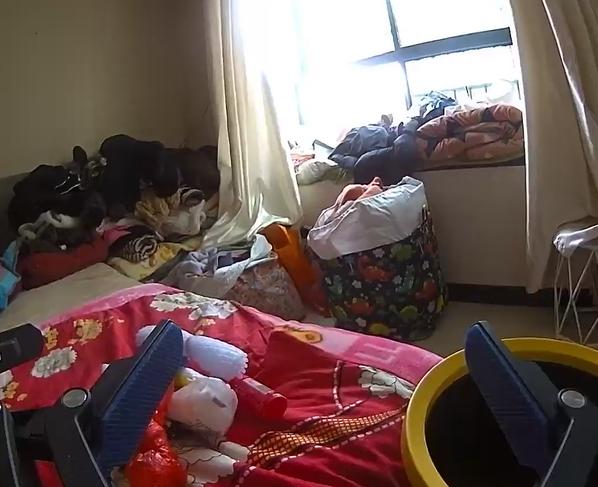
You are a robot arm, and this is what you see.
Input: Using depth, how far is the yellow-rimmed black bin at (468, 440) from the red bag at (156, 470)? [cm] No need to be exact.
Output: about 30 centimetres
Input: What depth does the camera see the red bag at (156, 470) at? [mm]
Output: about 211 millimetres
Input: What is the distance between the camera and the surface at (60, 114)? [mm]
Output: about 1948 millimetres
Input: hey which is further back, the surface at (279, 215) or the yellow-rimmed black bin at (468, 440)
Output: the surface at (279, 215)
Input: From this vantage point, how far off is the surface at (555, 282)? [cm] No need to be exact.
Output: about 105 centimetres
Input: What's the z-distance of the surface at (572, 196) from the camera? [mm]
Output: about 971 millimetres
